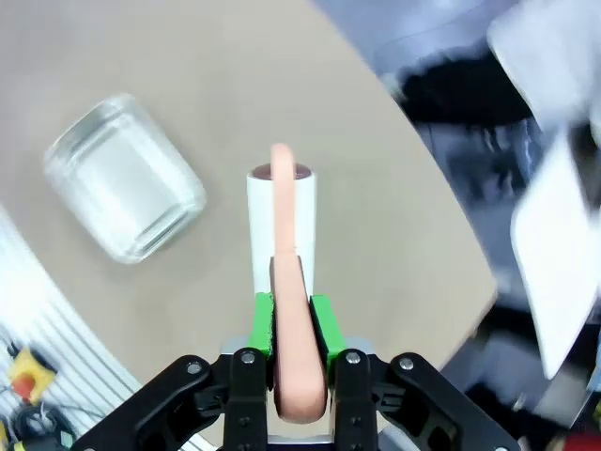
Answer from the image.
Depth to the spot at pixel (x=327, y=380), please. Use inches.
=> Roughly 4.3 inches from the viewpoint.
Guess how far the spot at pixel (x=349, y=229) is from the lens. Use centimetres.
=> It's roughly 50.9 centimetres from the lens.
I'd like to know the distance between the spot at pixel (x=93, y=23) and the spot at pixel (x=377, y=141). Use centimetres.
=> Around 48.6 centimetres.
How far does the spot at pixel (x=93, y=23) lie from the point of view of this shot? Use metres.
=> That's 0.368 metres.
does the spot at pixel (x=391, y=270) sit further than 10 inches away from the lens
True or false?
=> True.
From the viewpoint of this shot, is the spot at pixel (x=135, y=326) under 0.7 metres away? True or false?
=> True.
